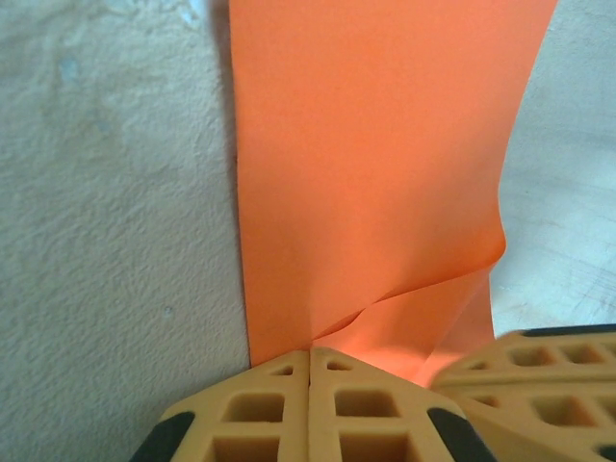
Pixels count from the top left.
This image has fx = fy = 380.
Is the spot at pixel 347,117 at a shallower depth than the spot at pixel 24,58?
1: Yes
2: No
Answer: 2
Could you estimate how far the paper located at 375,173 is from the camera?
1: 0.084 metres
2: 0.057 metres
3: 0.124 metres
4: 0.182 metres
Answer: 1
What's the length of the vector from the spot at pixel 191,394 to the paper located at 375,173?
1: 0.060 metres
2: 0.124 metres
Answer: 1
